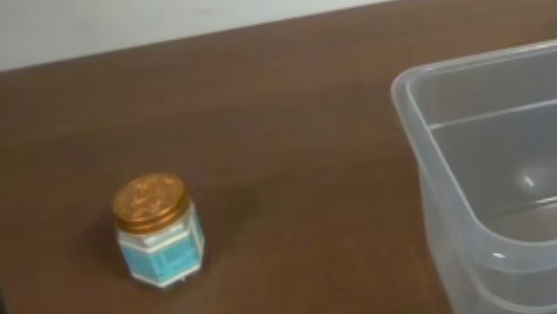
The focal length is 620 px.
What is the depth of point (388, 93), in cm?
47.3
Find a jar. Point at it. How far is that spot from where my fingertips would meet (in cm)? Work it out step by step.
Where the fingertips would meet: at (305, 307), depth ≈ 9.5 cm
Jar: at (161, 239), depth ≈ 31.5 cm
Forward = object depth − fingertip depth = 31.5 − 9.5 = 22.0 cm
Right of the fingertips ≈ -7.6 cm
Down from the fingertips ≈ 4.3 cm
Distance = √(forward² + right² + down²) = √(22.0² + (-7.6)² + 4.3²) = 23.7 cm
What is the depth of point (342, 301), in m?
0.309
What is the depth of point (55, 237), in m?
0.382
